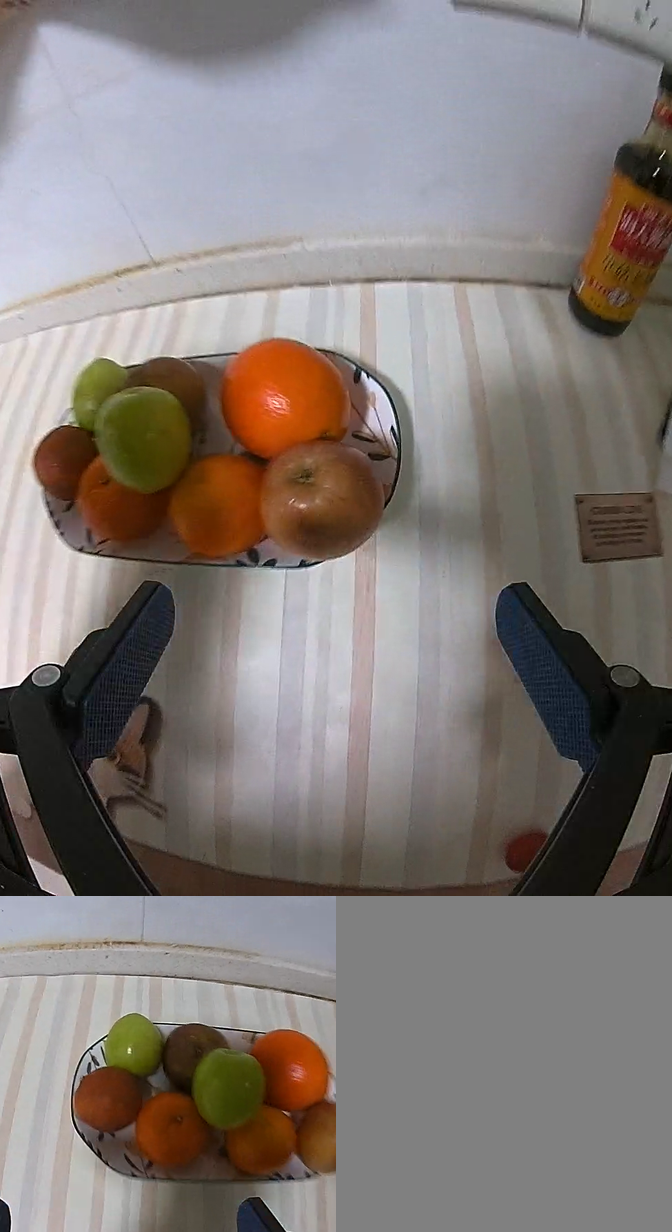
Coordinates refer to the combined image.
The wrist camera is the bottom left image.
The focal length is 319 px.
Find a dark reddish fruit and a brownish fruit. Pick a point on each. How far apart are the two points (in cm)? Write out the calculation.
Dark reddish fruit: pixel (107, 1100), depth ≈ 24.8 cm
Brownish fruit: pixel (190, 1056), depth ≈ 25.7 cm
Gap in the image plane ≈ 7.7 cm
Depth gap = 25.7 - 24.8 = 0.9 cm
Total distance = √(gap in the image plane² + depth gap²) = √(7.7² + 0.9²) = 7.8 cm
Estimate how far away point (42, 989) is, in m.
0.37
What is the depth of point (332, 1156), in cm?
21.2
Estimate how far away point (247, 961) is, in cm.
33.1
